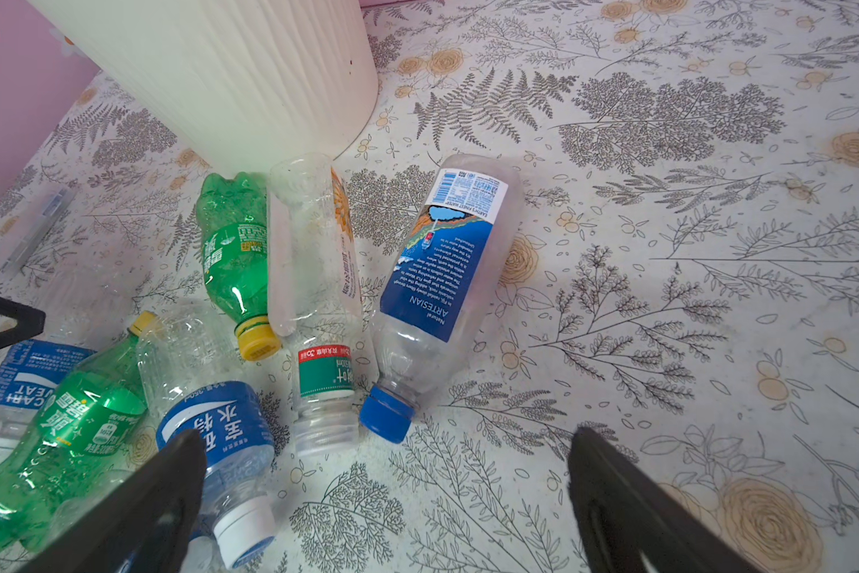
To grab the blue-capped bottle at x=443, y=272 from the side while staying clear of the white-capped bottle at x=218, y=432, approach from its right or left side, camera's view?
right
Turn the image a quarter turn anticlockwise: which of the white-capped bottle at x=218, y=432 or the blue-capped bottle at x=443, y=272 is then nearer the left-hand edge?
the blue-capped bottle
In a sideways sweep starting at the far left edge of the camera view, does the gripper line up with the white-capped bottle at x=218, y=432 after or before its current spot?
before
